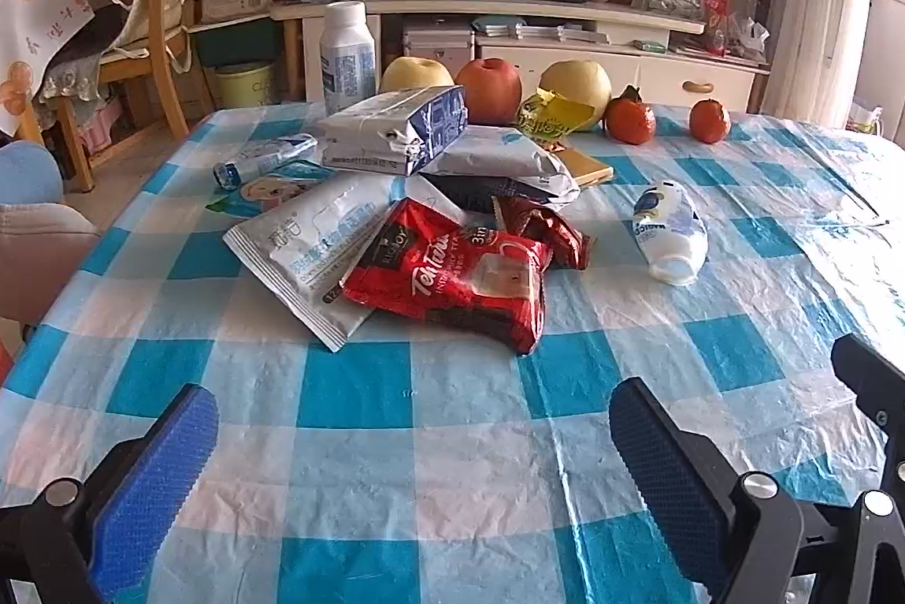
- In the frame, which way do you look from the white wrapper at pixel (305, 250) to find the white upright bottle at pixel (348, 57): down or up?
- Up.
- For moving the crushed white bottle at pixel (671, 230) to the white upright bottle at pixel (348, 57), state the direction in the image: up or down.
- Up.
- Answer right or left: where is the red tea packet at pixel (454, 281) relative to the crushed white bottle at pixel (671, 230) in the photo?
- Left.
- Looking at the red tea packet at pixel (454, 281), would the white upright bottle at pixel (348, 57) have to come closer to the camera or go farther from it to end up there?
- Closer.
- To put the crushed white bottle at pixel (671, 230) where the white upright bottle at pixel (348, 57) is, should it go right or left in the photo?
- Left.
